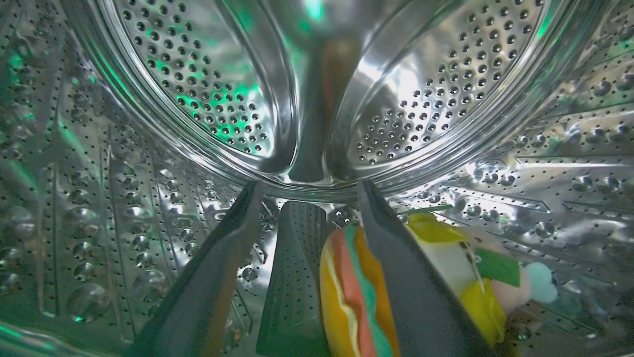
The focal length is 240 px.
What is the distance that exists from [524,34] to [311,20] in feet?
0.804

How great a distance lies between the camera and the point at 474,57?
0.897ft

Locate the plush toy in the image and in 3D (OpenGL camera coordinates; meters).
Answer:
(347, 297), at (0.023, -0.085, -0.164)

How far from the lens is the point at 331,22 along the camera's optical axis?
26.2 centimetres

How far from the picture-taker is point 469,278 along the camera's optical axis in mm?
162

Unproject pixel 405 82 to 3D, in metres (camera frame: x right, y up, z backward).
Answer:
(0.115, 0.114, -0.304)

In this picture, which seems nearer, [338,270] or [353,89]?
[338,270]

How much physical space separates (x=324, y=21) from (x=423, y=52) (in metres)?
0.125

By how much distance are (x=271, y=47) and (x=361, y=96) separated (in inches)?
4.85

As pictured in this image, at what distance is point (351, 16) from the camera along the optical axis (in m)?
0.259

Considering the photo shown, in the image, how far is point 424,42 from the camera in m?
0.281

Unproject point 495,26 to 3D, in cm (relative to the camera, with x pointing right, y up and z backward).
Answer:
(20.7, 16.7, -26.5)

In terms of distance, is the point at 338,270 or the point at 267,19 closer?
the point at 338,270

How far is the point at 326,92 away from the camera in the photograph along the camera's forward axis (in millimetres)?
289

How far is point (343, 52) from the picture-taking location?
0.915 ft

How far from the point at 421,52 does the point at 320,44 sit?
0.124 meters

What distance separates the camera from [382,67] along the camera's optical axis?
0.963 ft
